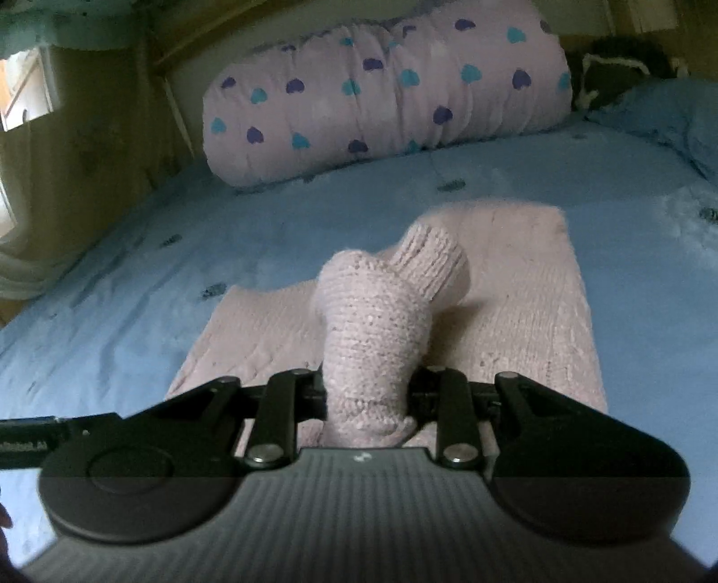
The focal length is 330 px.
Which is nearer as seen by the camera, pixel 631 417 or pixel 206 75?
pixel 631 417

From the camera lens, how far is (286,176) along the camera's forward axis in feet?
2.406

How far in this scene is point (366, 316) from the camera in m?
0.110

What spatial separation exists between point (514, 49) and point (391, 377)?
0.672m

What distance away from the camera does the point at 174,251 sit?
1.915 feet

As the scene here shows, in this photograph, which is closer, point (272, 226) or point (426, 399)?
point (426, 399)

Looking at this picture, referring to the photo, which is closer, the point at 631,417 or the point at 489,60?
the point at 631,417

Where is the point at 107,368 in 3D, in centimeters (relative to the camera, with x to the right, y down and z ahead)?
(-30.7, 10.7, 30.0)

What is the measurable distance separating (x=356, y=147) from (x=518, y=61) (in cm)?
38.2

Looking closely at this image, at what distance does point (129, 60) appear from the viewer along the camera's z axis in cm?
88.2

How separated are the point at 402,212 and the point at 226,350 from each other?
11.38 inches

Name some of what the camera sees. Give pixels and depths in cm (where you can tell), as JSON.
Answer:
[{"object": "blue pillow", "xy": [664, 117]}, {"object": "pink bolster pillow", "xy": [386, 99], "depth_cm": 58.5}, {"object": "ribbed cuff", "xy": [431, 260], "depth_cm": 13.5}, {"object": "yellowish wall", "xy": [98, 135], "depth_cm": 81.9}]

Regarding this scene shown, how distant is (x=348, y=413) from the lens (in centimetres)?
9.3

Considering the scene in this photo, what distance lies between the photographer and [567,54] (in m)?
0.750

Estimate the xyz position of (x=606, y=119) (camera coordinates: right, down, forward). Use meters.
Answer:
(0.578, -0.380, 0.571)

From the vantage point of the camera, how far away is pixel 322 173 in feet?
2.361

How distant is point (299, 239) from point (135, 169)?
3.461 ft

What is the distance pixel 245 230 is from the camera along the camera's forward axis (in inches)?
21.74
